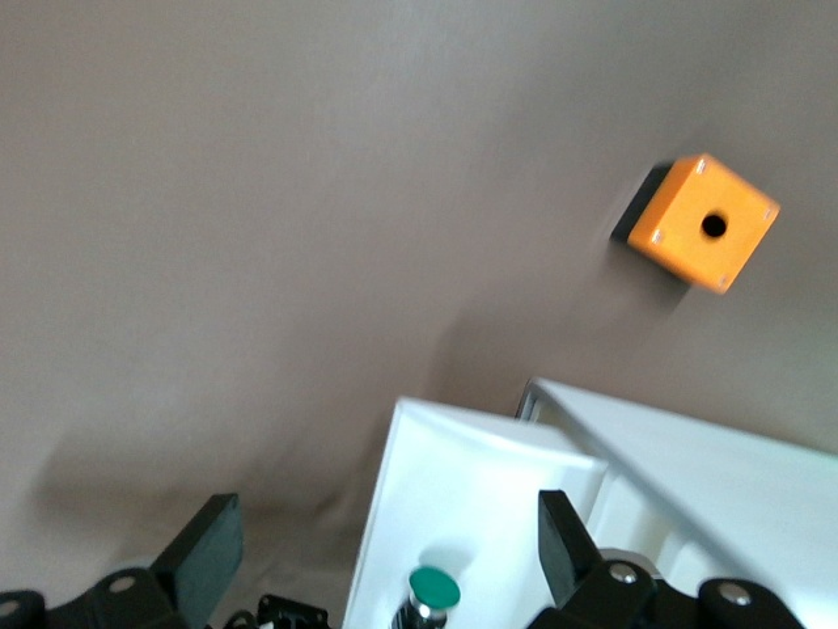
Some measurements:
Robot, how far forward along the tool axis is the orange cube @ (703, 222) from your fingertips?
9.0 inches from the fingertips.

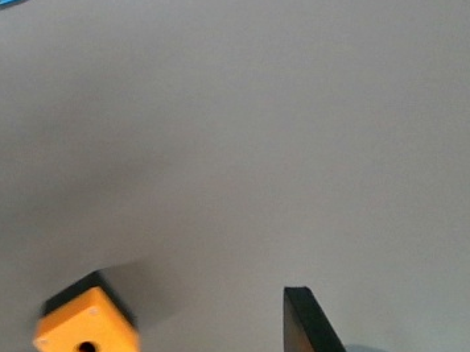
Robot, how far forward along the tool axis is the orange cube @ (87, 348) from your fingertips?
12.6 inches from the fingertips.

